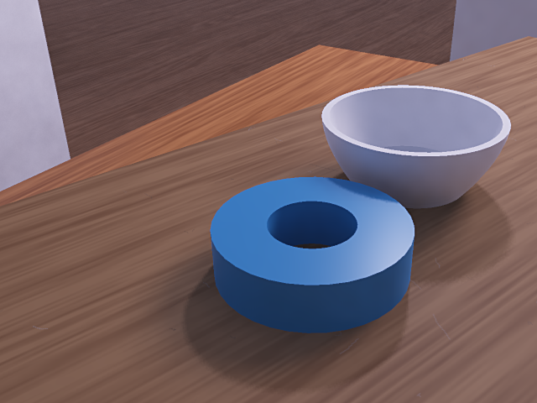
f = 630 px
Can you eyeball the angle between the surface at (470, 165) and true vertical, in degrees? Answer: 16 degrees
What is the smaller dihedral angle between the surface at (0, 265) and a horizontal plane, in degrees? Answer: 0 degrees
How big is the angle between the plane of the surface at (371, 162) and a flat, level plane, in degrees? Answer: 75 degrees
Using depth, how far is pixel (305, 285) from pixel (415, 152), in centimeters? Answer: 8.1 centimetres
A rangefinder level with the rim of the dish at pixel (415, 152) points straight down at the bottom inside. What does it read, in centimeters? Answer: 2.6 centimetres
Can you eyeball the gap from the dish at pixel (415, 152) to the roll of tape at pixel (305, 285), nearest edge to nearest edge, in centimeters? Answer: 0.9 centimetres
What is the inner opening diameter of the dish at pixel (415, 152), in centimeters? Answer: 7.4 centimetres
